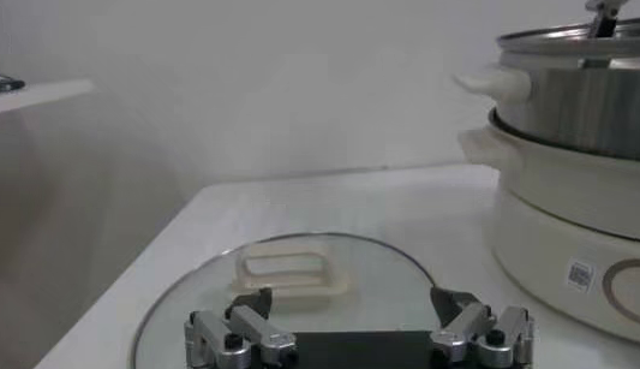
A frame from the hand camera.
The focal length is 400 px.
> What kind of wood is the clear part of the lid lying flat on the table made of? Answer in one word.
Glass
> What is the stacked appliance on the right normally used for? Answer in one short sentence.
It is normally used for cooking food.
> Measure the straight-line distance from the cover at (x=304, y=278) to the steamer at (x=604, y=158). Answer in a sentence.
They're about 0.249 meters apart.
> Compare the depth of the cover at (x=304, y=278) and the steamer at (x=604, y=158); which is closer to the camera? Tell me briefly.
The steamer, it seems.
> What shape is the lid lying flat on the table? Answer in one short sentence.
The lid is round.
